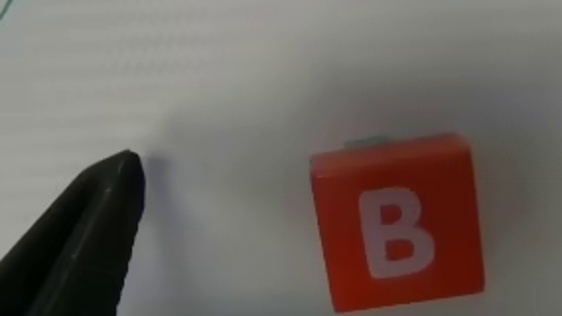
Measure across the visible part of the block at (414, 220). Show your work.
Real size: about 2.9 cm
Edge pixels: (321, 234), (479, 211)
Size in the image = sqrt((479 - 321)^2 + (234 - 211)^2) = 160 px
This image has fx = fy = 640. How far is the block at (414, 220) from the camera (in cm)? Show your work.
Distance from the camera = focal length * real size / size in the image = 640 * 2.9 / 160 = 11.6 cm
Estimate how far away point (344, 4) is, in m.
0.122
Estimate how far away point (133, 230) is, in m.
0.122
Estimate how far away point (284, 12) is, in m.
0.123
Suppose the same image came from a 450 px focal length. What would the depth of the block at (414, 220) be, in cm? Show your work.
Distance from the camera = focal length * real size / size in the image = 450 * 2.9 / 160 = 8.2 cm
